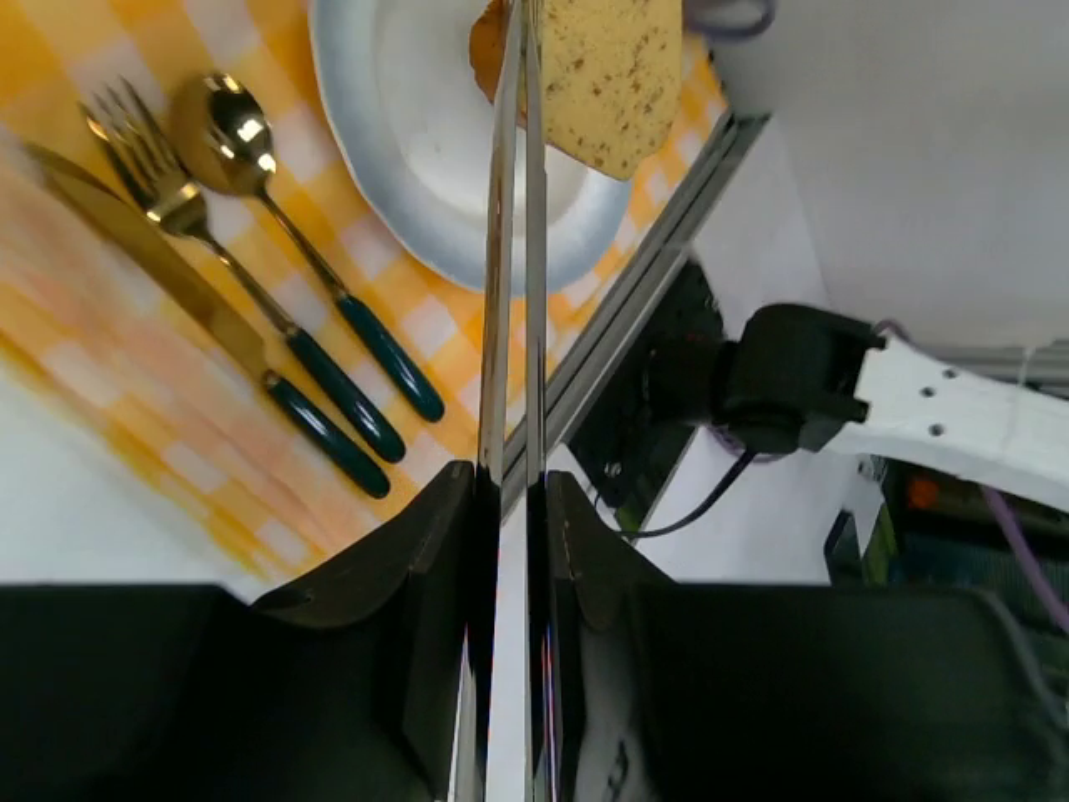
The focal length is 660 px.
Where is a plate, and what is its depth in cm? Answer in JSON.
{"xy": [410, 116], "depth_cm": 31.2}
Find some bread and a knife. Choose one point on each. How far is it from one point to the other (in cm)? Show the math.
Bread: at (610, 50), depth: about 22.6 cm
Knife: at (72, 182), depth: about 22.0 cm
Offset in the image plane: about 18.9 cm
Depth offset = 22.6 - 22.0 = 0.6 cm
Straight-line distance = sqrt(offset in the image plane^2 + depth offset^2) = sqrt(18.9^2 + 0.6^2) = 18.9 cm
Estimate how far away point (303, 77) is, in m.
0.27
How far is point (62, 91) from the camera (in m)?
0.21
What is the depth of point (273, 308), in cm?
28.0
